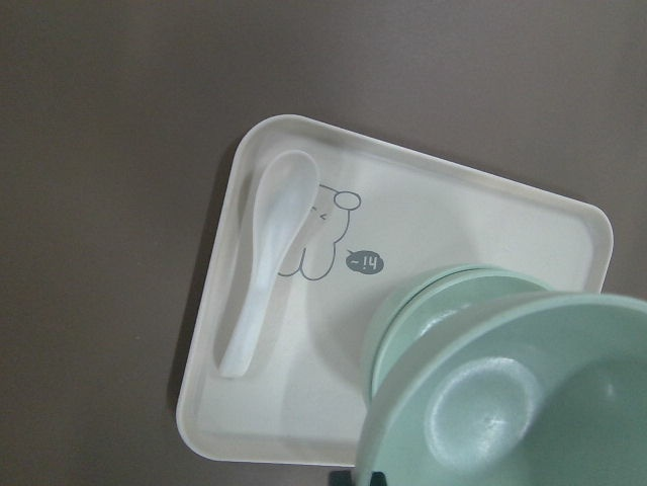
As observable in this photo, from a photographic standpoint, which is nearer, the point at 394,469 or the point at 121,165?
the point at 394,469

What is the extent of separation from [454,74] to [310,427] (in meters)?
0.265

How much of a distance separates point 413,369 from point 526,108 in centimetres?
25.3

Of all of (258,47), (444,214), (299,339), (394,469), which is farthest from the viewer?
(444,214)

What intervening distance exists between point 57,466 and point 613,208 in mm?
444

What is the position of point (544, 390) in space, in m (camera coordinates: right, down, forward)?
(0.099, 0.065, 0.211)

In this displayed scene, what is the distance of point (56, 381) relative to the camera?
27.3 cm

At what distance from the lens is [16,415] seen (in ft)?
0.884

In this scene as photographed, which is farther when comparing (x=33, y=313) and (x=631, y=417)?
(x=33, y=313)

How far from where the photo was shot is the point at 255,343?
0.290 metres

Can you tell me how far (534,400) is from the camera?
0.697ft

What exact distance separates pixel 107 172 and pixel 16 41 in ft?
0.258

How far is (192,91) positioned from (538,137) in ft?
0.823

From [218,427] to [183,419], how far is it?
0.085 feet

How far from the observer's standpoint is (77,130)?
0.258 m

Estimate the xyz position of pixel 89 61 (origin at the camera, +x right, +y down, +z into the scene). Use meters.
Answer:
(-0.127, -0.100, 0.254)

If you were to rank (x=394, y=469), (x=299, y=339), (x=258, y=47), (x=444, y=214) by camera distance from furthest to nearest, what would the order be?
1. (x=444, y=214)
2. (x=299, y=339)
3. (x=258, y=47)
4. (x=394, y=469)

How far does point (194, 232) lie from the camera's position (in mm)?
285

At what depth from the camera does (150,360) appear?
0.289 metres

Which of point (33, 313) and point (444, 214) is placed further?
point (444, 214)

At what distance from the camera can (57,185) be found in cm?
25.9

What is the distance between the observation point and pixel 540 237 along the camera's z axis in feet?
1.202

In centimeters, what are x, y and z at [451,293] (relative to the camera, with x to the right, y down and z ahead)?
(7.2, 2.7, 26.7)
